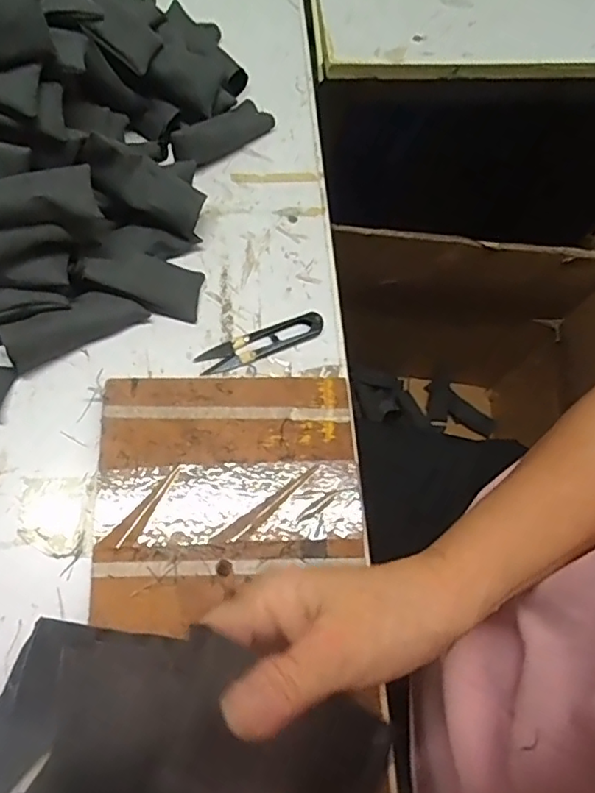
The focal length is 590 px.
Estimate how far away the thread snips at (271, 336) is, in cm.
44.9
